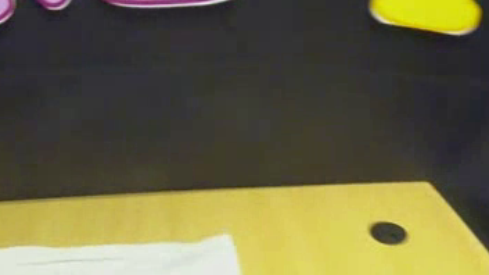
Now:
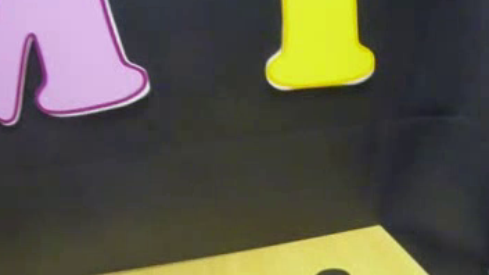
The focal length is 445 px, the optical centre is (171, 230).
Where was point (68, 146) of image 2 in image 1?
[123, 44]
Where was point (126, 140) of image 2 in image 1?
[196, 47]
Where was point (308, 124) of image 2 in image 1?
[396, 66]
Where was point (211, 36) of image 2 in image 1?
out of view
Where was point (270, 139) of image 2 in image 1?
[353, 74]
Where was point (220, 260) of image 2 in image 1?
[262, 195]
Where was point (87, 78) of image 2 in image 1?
out of view
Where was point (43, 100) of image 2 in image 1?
out of view
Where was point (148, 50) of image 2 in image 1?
out of view
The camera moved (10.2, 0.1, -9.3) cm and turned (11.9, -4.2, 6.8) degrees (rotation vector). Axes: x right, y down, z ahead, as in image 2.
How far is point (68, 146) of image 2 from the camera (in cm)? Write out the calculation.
Match in image 1: (123, 44)
Lens distortion: too large to triangulate
Estimated depth ≈ 59.8 cm
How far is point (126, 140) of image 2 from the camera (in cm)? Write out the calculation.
Match in image 1: (196, 47)
Lens distortion: too large to triangulate
Estimated depth ≈ 59.8 cm
